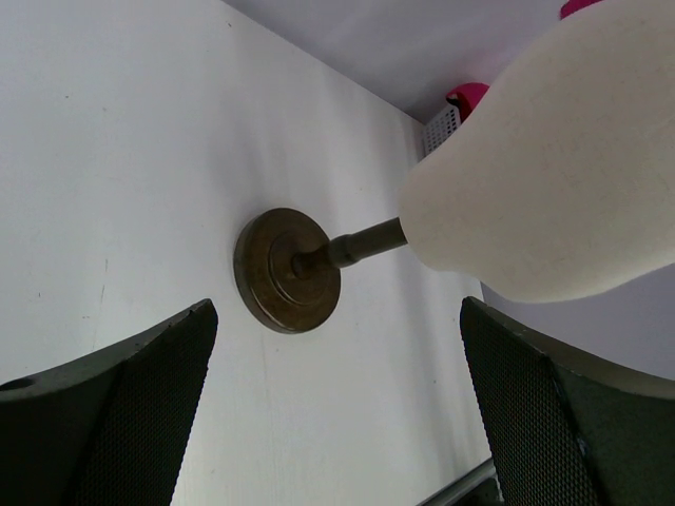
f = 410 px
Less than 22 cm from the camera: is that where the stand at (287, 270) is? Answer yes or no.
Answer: no
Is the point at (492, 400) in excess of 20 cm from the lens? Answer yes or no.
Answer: no
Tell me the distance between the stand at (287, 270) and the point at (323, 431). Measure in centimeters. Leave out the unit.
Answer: 19.9
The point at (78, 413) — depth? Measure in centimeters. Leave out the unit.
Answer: 7.1
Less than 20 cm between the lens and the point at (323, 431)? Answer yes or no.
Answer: no
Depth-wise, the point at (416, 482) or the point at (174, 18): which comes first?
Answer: point at (174, 18)
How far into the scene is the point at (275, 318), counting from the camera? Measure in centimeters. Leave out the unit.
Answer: 46.1
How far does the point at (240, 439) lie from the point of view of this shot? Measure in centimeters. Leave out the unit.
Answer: 41.3
